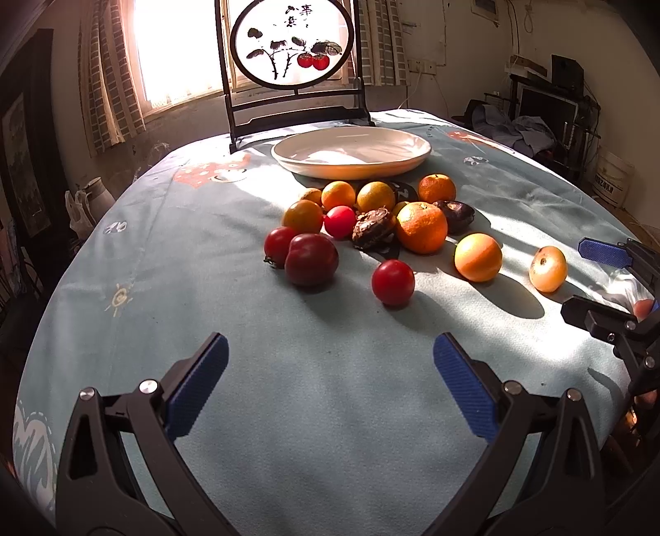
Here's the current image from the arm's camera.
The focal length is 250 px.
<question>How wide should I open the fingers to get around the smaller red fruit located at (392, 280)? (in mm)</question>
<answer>29 mm.</answer>
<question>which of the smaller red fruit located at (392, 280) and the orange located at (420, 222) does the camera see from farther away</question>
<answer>The orange.</answer>
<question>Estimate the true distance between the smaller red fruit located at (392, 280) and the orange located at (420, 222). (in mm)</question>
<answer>63 mm.</answer>
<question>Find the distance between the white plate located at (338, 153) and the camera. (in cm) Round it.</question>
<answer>41 cm.</answer>
